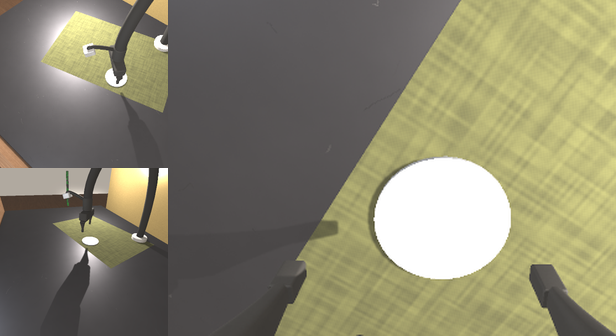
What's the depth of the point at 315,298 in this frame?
approximately 28.7 centimetres
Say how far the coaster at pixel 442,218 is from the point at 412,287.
approximately 6.7 centimetres
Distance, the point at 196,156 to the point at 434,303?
approximately 20.6 centimetres
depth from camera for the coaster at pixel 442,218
approximately 24.8 centimetres
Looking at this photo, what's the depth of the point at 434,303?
approximately 28.1 centimetres
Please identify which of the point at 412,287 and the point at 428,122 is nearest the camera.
the point at 428,122
